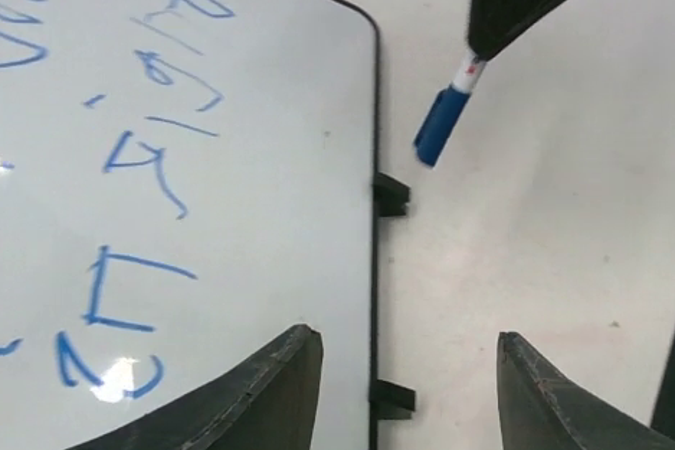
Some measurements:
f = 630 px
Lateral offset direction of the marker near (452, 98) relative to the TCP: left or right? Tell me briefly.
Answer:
Right for the marker near (452, 98).
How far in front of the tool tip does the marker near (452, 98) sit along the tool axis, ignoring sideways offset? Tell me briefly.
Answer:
Approximately 15.5 cm.
